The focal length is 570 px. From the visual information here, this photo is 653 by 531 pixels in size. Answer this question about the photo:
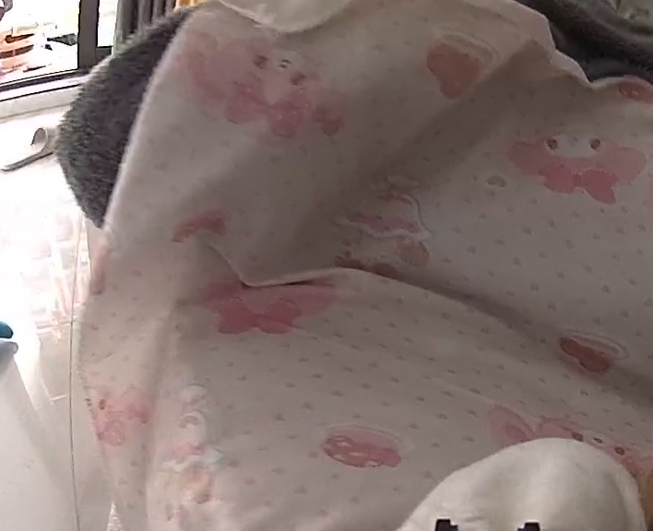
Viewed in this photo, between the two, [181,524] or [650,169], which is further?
[650,169]

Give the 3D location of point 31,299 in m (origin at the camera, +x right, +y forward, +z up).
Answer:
(-0.552, 0.953, -0.028)

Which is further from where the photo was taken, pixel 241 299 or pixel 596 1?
pixel 596 1

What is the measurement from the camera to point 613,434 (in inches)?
8.39

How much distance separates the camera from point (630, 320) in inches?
9.27

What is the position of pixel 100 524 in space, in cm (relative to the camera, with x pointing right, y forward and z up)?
(-29.7, 60.9, -28.8)

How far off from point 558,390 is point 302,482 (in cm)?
12.9

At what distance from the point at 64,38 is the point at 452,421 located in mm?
2948

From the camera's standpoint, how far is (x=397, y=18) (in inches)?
9.47

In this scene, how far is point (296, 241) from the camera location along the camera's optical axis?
0.897 ft

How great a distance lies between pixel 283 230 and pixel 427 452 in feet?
0.40

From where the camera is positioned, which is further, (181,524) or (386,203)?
(386,203)

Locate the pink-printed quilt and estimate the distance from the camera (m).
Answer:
(399, 358), 0.248 m

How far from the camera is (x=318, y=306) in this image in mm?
276

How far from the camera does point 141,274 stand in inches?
9.95

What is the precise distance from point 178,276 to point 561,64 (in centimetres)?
21.5

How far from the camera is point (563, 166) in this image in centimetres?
27.1

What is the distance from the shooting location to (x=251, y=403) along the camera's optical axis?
22.7 centimetres

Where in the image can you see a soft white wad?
[538,514]
